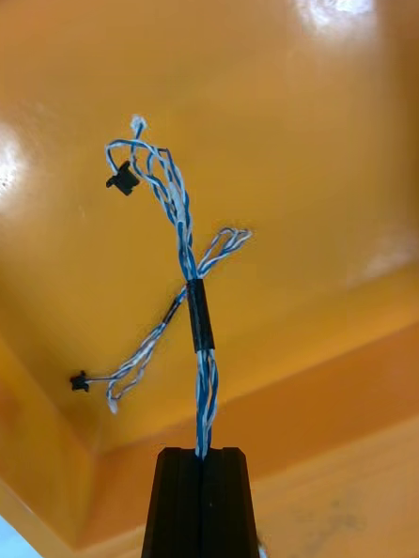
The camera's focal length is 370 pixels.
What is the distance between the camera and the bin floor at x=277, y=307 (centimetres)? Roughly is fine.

Around 24 cm.

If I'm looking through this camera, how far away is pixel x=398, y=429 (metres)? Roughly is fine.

Around 0.21 m.

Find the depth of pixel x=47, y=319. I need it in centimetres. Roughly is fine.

Around 23 cm.

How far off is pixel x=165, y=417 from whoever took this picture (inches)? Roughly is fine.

Around 11 in.

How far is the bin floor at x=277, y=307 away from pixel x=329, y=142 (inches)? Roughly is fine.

Around 4 in.

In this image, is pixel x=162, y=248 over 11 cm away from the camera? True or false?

True.

